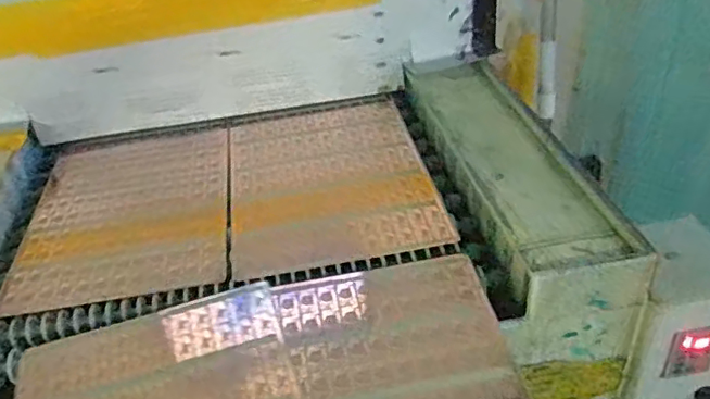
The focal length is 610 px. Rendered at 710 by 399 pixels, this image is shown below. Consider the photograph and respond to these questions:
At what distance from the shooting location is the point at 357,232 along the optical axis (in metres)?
0.863

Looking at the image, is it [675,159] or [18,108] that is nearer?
[18,108]

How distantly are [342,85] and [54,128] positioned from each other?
534 millimetres

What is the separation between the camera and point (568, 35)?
118.2 centimetres

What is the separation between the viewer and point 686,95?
52.35 inches

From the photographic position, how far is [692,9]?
1.274 meters

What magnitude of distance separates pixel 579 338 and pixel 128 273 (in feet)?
1.940

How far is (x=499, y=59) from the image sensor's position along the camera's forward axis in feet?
4.032

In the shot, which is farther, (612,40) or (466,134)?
(612,40)

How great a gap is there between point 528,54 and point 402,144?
35.4 centimetres

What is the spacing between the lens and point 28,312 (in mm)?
782

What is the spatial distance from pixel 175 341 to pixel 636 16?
44.60 inches

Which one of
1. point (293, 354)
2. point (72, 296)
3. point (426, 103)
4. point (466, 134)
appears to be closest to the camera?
point (293, 354)

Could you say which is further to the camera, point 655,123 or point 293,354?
point 655,123

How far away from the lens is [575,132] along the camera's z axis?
1.415 metres

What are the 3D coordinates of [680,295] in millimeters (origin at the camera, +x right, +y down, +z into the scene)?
(386, 114, 746)

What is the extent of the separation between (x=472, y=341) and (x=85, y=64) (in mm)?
810

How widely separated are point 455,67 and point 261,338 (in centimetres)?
66.1

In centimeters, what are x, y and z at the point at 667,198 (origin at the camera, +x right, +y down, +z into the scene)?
(69.0, -0.3, 138.7)

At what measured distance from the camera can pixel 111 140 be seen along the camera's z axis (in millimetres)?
1138

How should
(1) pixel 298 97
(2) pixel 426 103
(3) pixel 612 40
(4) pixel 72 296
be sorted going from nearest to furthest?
1. (4) pixel 72 296
2. (2) pixel 426 103
3. (1) pixel 298 97
4. (3) pixel 612 40

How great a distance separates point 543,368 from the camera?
0.784 m

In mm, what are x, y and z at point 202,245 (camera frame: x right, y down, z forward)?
(-218, 65, 870)
